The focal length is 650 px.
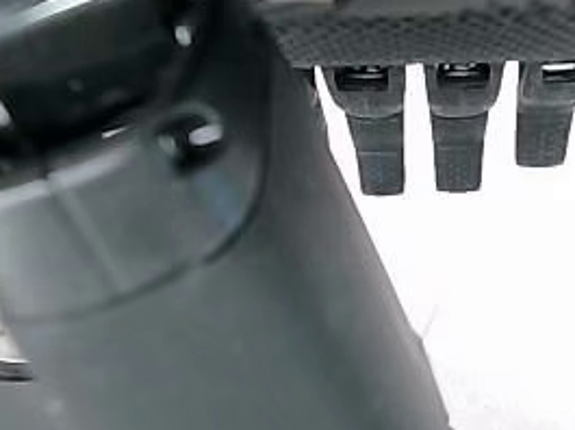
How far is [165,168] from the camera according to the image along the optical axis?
5.5 centimetres

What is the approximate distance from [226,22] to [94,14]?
0.035ft

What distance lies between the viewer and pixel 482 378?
0.519m

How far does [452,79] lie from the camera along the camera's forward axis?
0.417 feet

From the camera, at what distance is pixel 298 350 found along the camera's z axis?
0.200 ft

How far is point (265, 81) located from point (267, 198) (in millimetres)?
11

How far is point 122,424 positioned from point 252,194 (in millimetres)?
25

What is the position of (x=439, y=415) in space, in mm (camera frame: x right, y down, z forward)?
(18, 24, 75)

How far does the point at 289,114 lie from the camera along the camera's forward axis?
63 mm

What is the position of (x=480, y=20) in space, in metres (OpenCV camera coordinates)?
(0.023, -0.023, 0.076)

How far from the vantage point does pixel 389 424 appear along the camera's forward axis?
0.220 ft

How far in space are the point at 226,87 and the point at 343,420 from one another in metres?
0.034

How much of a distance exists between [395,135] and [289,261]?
0.095 metres

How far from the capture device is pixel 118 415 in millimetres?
62

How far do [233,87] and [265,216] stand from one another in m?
0.011

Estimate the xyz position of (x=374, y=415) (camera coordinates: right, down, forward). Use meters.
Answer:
(0.009, 0.021, 0.066)

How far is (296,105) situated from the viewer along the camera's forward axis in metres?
0.064

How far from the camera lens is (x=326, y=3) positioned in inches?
2.67
